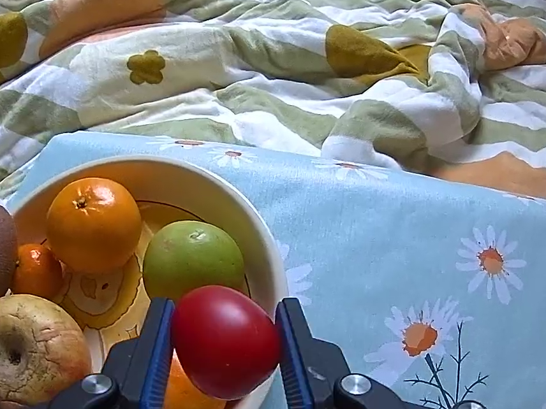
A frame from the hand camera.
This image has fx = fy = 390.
**Please estimate how far the green apple near x=187, y=255 lies from the small orange near x=94, y=221.
[A] 11.5 cm
[B] 5.8 cm**
[B] 5.8 cm

**Would you say the red tomato is wider than 4.7 cm?
[A] Yes
[B] No**
[B] No

**What's the range from the camera to the red tomato?
[A] 9.9 cm
[B] 38.3 cm
[C] 19.5 cm
[D] 5.1 cm**
[A] 9.9 cm

**How far away does the green apple near x=187, y=255 sit from the point where this was shot?
[A] 18.3 cm
[B] 4.2 cm
[C] 8.8 cm
[D] 2.0 cm**
[A] 18.3 cm

